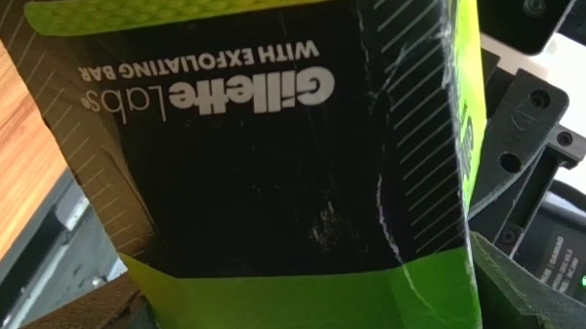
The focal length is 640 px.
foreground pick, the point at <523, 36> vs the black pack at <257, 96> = The black pack at <257, 96>.
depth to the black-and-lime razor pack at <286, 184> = 8.0cm.
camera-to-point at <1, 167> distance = 22.3cm.
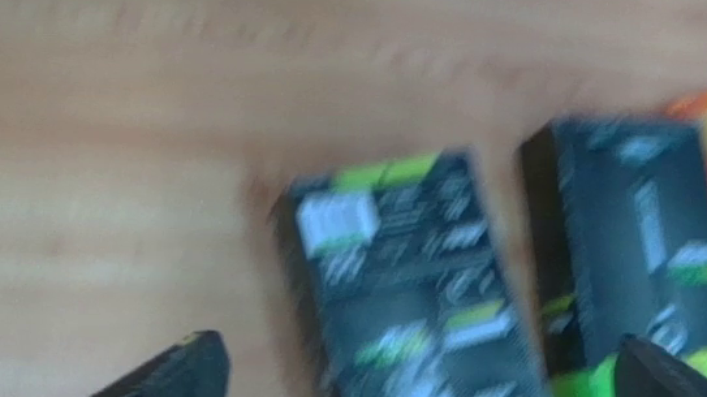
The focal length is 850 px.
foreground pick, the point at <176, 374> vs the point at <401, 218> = The point at <176, 374>.
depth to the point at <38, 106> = 43.7cm.
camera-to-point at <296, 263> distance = 41.2cm.
